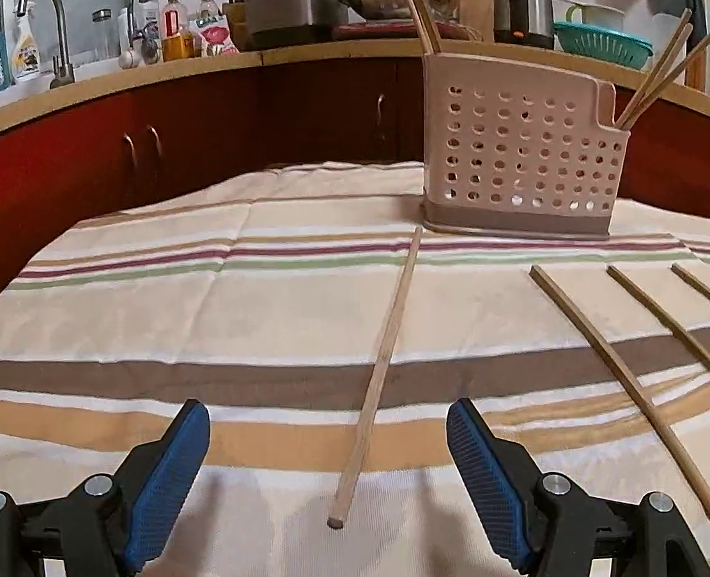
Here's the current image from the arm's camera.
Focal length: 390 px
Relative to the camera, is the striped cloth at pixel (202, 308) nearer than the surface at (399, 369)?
no

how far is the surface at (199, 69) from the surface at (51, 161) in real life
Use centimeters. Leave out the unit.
37.0

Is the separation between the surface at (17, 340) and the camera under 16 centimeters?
no

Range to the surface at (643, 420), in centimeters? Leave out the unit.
14.9

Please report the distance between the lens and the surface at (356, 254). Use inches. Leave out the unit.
11.3

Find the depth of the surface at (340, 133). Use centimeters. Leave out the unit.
85.6

